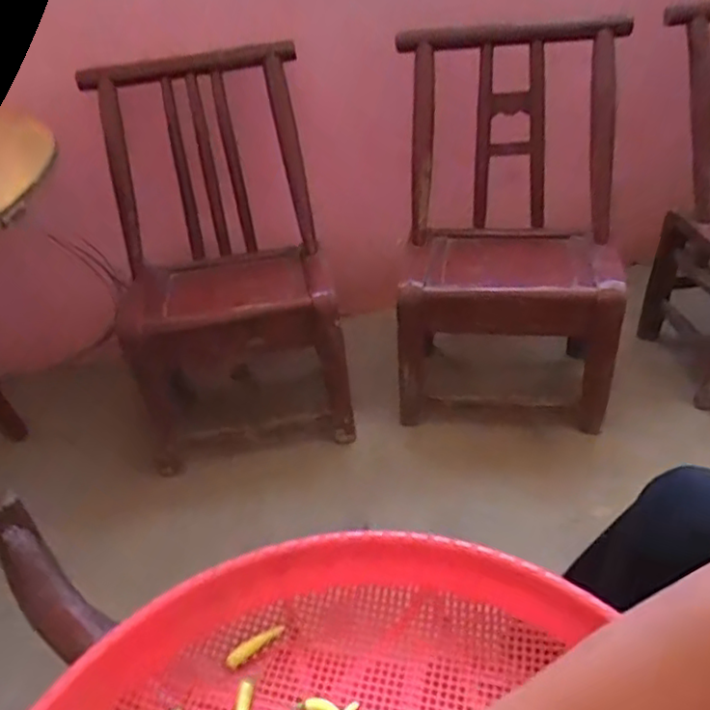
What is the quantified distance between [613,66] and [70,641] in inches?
46.92

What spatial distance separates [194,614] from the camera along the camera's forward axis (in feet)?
1.592

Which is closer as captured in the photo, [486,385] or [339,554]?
[339,554]

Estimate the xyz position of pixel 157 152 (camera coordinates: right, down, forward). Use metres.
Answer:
(-0.365, -0.373, 1.198)

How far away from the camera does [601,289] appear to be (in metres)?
1.039

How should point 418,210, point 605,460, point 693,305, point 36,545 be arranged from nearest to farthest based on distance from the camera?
point 36,545, point 605,460, point 418,210, point 693,305

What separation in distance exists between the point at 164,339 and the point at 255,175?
38.0 centimetres

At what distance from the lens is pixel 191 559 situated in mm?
1036

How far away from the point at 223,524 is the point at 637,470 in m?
0.677

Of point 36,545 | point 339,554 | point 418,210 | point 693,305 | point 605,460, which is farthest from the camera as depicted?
point 693,305

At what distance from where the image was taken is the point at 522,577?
0.466 meters

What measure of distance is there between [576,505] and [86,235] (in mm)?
961

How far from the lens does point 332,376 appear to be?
1.135m

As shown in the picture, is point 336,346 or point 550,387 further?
point 550,387

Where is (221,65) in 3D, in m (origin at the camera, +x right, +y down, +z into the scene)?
(-0.228, -0.495, 1.108)

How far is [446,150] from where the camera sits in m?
1.487

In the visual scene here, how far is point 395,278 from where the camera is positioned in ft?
4.338

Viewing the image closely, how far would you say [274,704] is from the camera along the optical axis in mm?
461

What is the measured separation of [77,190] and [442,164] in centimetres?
79.9

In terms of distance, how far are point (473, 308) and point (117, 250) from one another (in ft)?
2.162

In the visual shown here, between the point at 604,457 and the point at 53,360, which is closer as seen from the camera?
the point at 604,457

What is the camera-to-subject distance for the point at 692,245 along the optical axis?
1.107 meters

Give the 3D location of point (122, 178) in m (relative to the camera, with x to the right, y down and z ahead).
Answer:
(-0.422, -0.320, 1.179)
